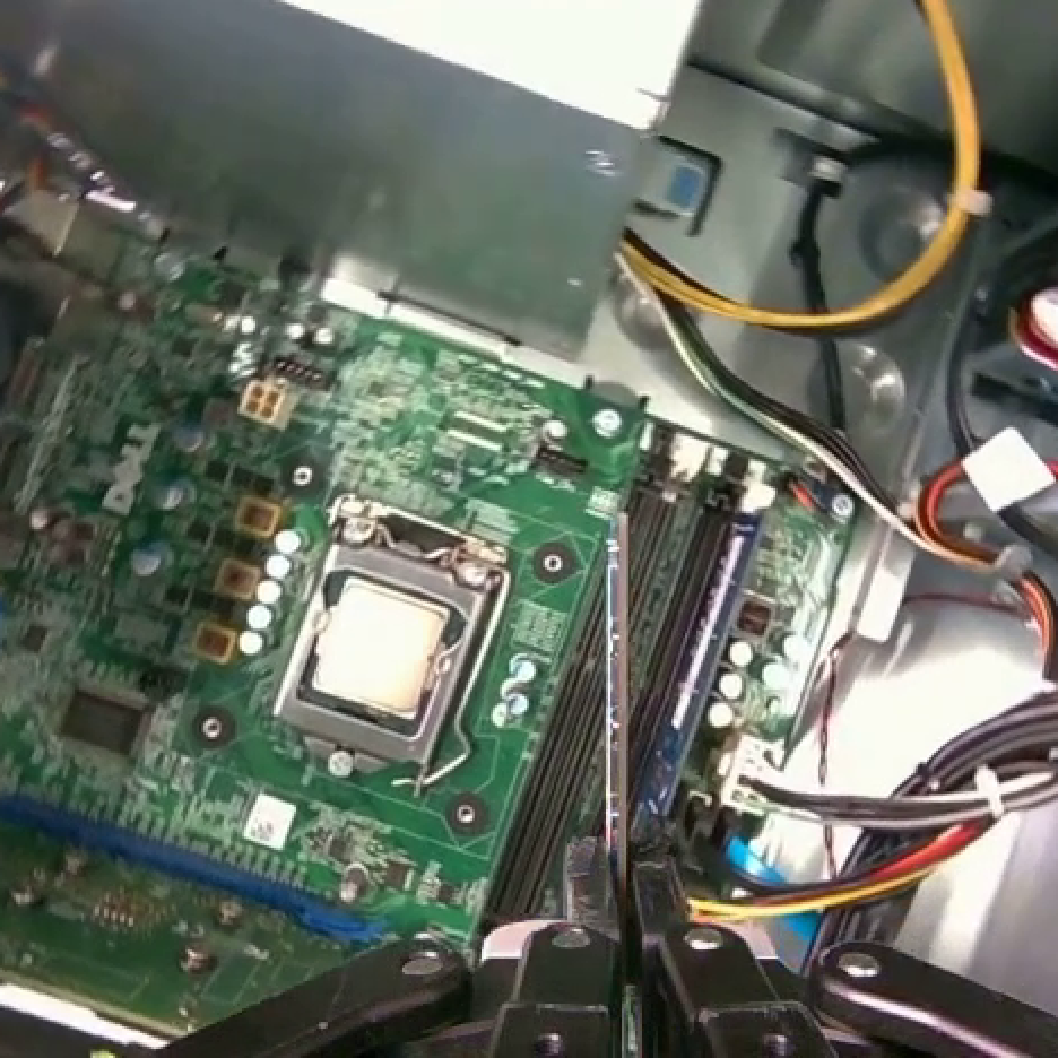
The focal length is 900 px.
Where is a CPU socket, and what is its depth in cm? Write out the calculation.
Location: (410, 593)
Endpoints: (355, 756), (429, 523)
Apparent span = √((429 - 355)² + (756 - 523)²) = 244 px
Physical span ≈ 6.8 cm
Depth = focal length × physical span / apparent span = 900 × 6.8 / 244 = 25.1 cm
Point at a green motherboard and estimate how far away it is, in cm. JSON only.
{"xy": [279, 559], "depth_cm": 24.6}
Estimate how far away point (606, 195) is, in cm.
14.3
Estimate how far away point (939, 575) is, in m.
0.28
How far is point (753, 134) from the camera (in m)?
0.28
